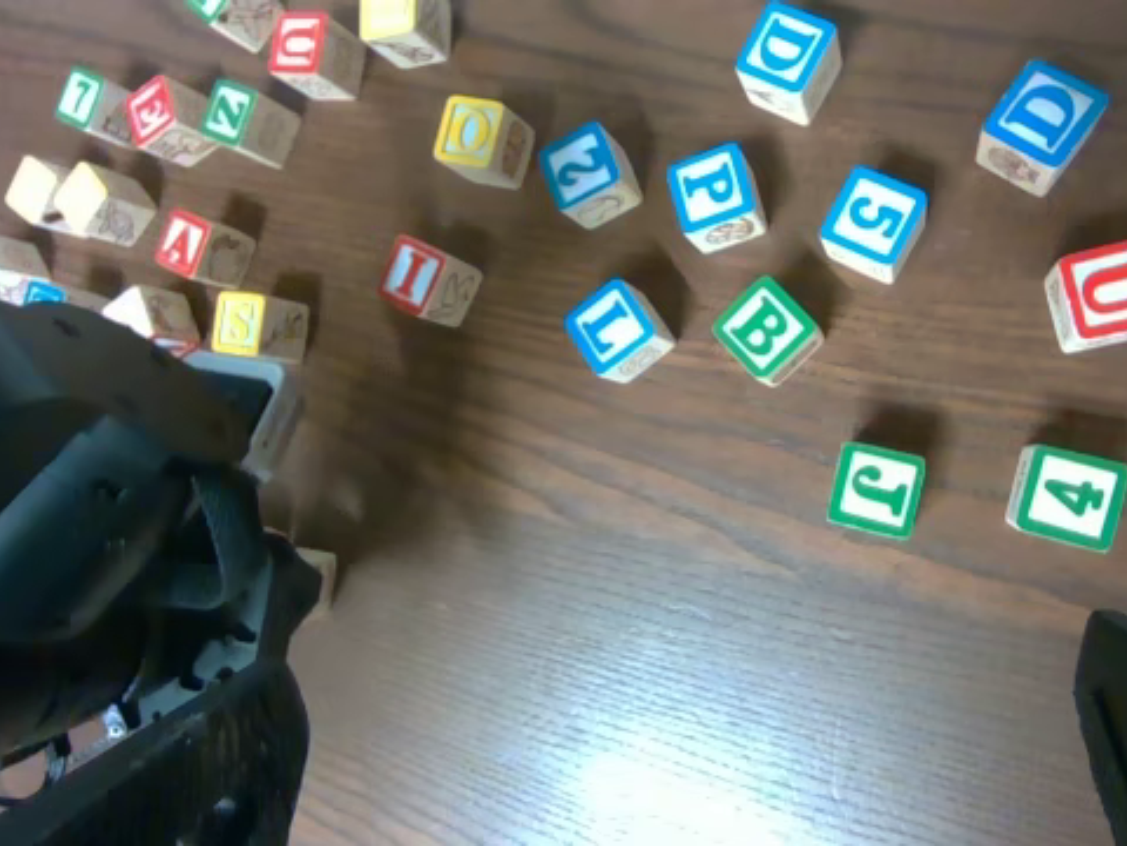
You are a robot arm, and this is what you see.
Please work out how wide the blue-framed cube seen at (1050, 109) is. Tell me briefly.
The width of the blue-framed cube seen at (1050, 109) is 32 millimeters.
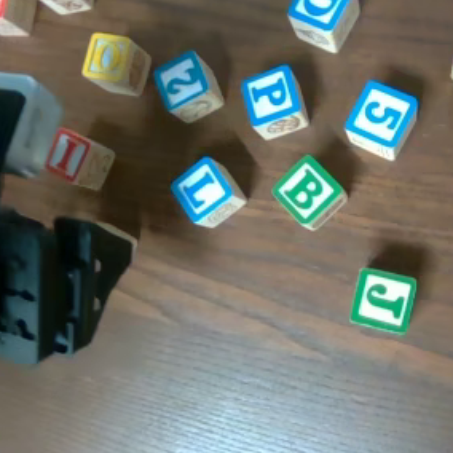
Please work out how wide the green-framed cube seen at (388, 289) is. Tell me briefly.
The width of the green-framed cube seen at (388, 289) is 30 millimeters.
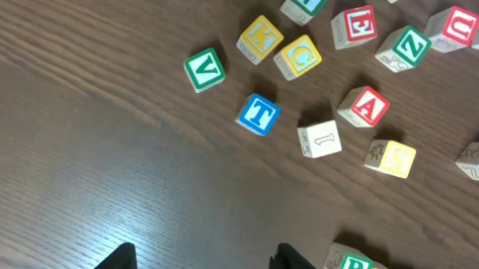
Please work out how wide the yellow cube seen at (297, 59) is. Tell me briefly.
The width of the yellow cube seen at (297, 59) is 36 millimeters.
